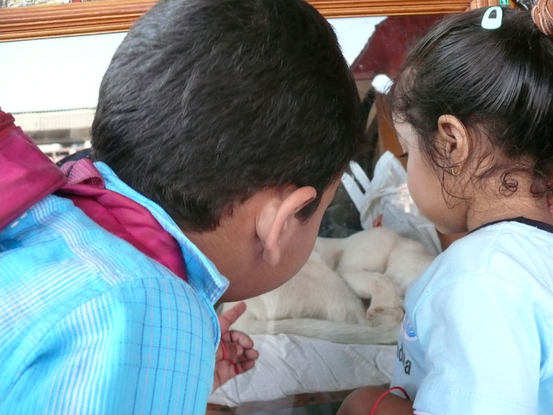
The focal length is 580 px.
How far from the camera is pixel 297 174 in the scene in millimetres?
496

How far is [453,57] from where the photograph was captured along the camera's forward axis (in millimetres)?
688

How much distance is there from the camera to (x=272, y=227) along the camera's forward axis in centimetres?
49

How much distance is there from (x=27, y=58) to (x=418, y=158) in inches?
24.4

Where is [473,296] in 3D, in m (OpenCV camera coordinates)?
(0.19, 0.08, 0.55)

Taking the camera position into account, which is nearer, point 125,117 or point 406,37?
point 125,117

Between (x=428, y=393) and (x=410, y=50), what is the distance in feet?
1.49

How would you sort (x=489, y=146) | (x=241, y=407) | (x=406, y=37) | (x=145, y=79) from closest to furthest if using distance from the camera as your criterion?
(x=145, y=79), (x=489, y=146), (x=241, y=407), (x=406, y=37)

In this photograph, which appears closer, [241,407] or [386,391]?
[386,391]

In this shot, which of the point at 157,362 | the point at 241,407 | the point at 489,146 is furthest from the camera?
the point at 241,407

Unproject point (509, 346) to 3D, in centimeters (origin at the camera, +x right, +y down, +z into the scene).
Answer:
(21, 12, 52)

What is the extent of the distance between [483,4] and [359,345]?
1.84 feet

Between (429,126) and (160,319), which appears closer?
(160,319)

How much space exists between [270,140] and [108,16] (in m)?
0.56

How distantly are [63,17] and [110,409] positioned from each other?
2.42 feet

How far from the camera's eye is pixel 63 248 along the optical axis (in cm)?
36

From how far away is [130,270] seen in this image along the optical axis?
0.35m

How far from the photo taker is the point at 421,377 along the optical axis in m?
0.66

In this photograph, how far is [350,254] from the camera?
0.98 meters

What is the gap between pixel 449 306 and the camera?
22.2 inches

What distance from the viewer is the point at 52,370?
314mm

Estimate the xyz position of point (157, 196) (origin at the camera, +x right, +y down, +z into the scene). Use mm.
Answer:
(-96, -9, 473)

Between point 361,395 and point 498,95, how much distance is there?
397 mm
